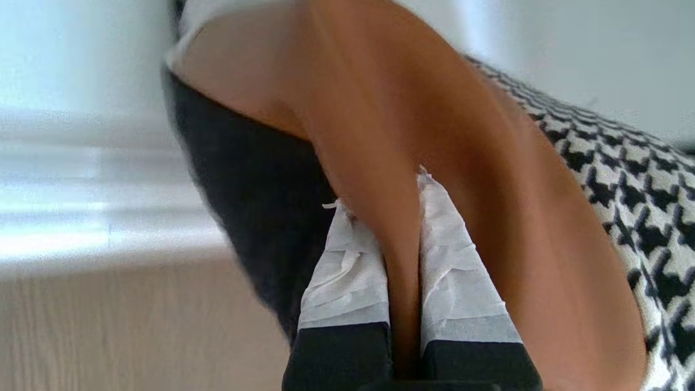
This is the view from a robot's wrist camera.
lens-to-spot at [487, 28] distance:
0.653 meters
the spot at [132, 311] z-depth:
0.404 meters
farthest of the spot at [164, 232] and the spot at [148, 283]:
the spot at [148, 283]
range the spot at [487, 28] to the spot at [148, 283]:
0.590 meters
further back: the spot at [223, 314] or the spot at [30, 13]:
the spot at [223, 314]
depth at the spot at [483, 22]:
0.650 meters
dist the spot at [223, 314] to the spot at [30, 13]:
0.317 meters
